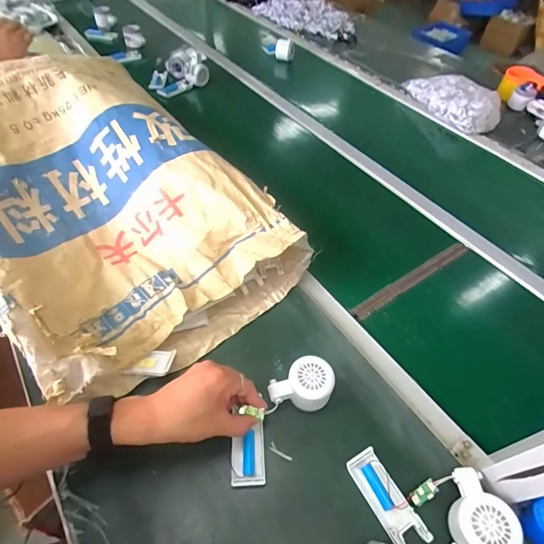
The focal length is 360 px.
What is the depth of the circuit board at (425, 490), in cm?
40.4
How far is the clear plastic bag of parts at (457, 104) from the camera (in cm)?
102.0
